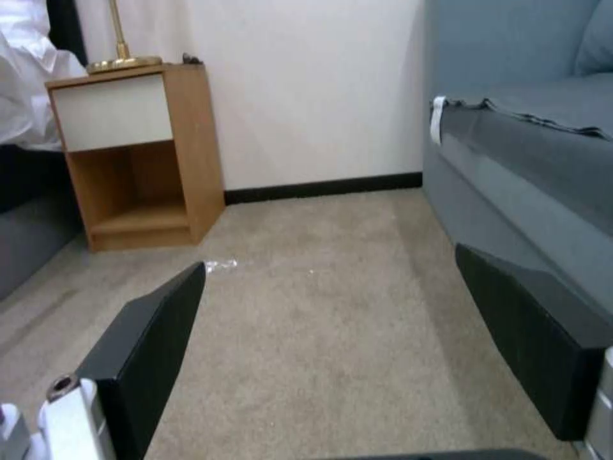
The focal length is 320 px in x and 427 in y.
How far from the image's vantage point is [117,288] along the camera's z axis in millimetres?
892

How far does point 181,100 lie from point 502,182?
0.92m

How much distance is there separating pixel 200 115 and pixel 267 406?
0.88m

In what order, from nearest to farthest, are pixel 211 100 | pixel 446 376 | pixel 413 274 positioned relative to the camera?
pixel 446 376
pixel 413 274
pixel 211 100

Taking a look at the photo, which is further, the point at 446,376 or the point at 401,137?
the point at 401,137

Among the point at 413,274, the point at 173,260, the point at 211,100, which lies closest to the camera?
the point at 413,274

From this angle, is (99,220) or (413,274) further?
(99,220)

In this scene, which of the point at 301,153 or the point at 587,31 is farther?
the point at 301,153

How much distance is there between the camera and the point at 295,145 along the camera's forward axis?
1.27 meters

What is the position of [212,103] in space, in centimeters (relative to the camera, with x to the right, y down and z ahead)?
(-37.7, -37.0, 125.3)

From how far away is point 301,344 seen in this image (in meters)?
0.63

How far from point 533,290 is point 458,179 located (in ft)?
2.44

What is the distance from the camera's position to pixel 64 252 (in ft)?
3.75

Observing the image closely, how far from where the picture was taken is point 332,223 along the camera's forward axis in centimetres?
108.2

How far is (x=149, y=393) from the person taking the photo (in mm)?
82

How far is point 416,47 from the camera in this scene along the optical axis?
113.4cm

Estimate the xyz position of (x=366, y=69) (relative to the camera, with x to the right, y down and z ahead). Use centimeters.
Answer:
(22.1, -43.8, 116.9)

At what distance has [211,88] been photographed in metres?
1.24

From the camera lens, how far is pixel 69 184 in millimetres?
1237

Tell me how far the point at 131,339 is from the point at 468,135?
70.7 cm

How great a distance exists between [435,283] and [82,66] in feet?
4.60

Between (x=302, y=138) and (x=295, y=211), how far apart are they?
23.0 cm

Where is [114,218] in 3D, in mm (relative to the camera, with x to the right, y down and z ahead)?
(-720, -25, 1172)
